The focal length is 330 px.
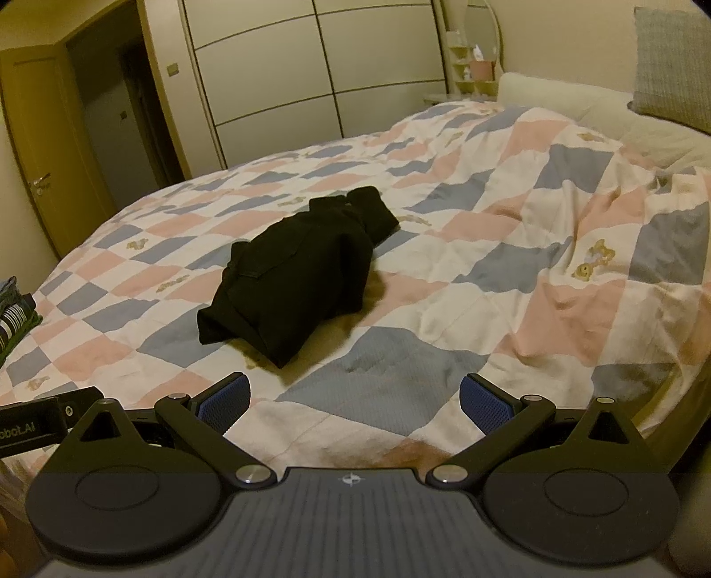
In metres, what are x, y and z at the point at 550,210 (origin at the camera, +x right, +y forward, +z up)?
(0.326, 0.459, 0.147)

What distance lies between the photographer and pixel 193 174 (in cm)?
215.0

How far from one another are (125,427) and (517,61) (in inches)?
78.15

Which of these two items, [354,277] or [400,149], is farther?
[400,149]

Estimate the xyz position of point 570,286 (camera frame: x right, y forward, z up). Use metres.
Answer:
(0.271, 0.346, 0.017)

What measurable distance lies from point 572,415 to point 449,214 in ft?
1.840

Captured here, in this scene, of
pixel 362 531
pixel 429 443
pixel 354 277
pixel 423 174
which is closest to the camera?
pixel 362 531

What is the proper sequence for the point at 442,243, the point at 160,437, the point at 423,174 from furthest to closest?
the point at 423,174 > the point at 442,243 > the point at 160,437

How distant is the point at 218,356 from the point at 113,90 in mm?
3869

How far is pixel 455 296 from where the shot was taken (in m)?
0.401

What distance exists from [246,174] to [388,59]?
157.5 cm

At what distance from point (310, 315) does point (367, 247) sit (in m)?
0.111

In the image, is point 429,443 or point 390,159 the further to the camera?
point 390,159

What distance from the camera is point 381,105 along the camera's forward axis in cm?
209.5

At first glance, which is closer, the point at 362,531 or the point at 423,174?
the point at 362,531

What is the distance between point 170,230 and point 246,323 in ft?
2.140

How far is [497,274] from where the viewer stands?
0.423 m

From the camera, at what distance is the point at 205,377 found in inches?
14.29

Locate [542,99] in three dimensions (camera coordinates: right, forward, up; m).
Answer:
(0.758, 0.979, 0.799)

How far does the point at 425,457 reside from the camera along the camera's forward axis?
25.0 centimetres

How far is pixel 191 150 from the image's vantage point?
204.8cm

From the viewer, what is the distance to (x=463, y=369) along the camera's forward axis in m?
0.314

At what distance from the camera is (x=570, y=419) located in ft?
0.243
